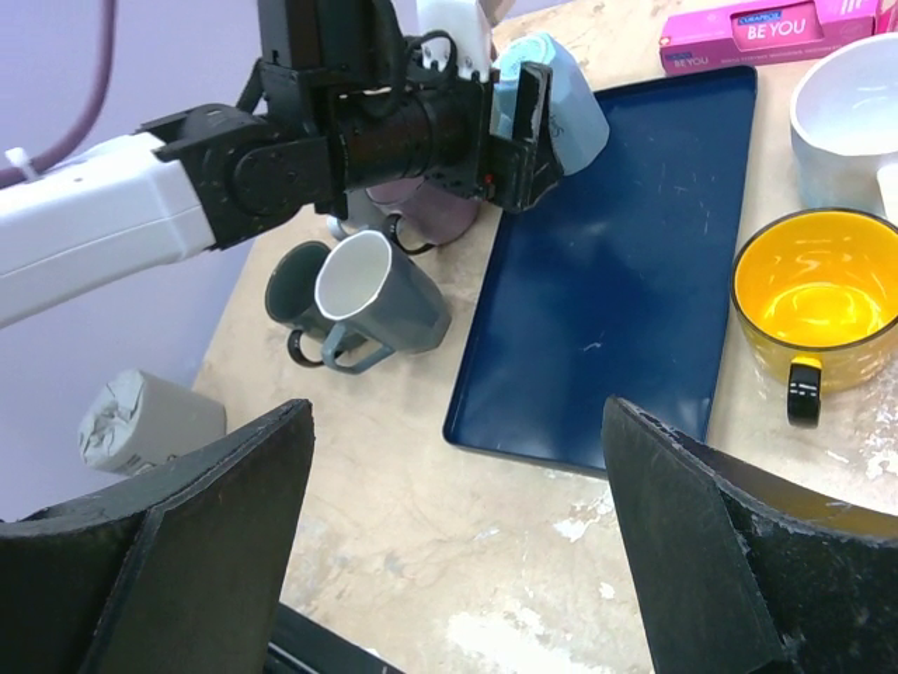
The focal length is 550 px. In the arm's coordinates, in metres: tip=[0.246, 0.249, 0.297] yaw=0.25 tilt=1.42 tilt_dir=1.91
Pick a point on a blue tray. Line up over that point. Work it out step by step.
Blue tray: at (604, 302)
Going straight down, the gripper lands at: (685, 556)
Gap right in the image ≈ -0.024 m
Gap up in the image ≈ 0.199 m
Image right, in the arm's axes = (cos(yaw), sin(yaw)) = (cos(0.25), sin(0.25)) = (0.969, 0.247)
Image up, in the arm's axes = (-sin(yaw), cos(yaw)) = (-0.247, 0.969)
Move = gap right × image right + gap up × image up = -0.024 × (0.969, 0.247) + 0.199 × (-0.247, 0.969) = (-0.072, 0.187) m
Goal = tip + move = (0.246, 0.249) + (-0.072, 0.187) = (0.174, 0.436) m
Length of the move = √((-0.072)² + 0.187²) = 0.200 m
Already lined up (within 0.02 m)? 0.200 ≥ 0.02, so no
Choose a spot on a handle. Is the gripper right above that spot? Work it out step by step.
Handle: at (806, 372)
Going straight down, the gripper lands at: (685, 556)
Gap right in the image ≈ 0.093 m
Gap up in the image ≈ 0.074 m
Image right, in the arm's axes = (cos(yaw), sin(yaw)) = (cos(0.25), sin(0.25)) = (0.969, 0.247)
Image up, in the arm's axes = (-sin(yaw), cos(yaw)) = (-0.247, 0.969)
Move = gap right × image right + gap up × image up = 0.093 × (0.969, 0.247) + 0.074 × (-0.247, 0.969) = (0.072, 0.095) m
Goal = tip + move = (0.246, 0.249) + (0.072, 0.095) = (0.318, 0.344) m
Length of the move = √(0.072² + 0.095²) = 0.119 m
Lined up (within 0.02 m)? 0.119 ≥ 0.02, so no
